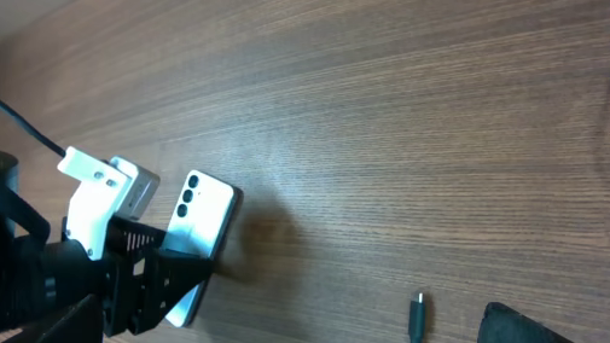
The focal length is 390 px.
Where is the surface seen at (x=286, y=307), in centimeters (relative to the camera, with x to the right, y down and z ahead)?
(-1.5, 11.2, 32.2)

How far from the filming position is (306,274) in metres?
0.32

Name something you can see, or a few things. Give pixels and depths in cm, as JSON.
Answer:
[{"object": "phone", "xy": [207, 214], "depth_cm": 37.3}]

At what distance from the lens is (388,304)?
282mm

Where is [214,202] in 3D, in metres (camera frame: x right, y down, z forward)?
(-0.087, 0.030, 0.373)

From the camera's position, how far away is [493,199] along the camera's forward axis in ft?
0.87

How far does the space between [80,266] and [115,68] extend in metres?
0.36

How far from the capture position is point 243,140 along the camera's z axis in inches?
15.23

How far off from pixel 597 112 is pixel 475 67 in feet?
0.27

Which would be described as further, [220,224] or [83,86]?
[83,86]

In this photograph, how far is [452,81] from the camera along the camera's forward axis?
297 millimetres

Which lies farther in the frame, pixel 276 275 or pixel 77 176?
pixel 276 275

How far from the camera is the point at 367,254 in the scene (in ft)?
0.98

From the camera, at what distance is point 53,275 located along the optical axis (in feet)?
0.83

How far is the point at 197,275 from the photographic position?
34.2 centimetres

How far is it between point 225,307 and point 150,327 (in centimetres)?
7.3

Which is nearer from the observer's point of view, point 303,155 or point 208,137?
point 303,155

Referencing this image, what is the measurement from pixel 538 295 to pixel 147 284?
0.27 m
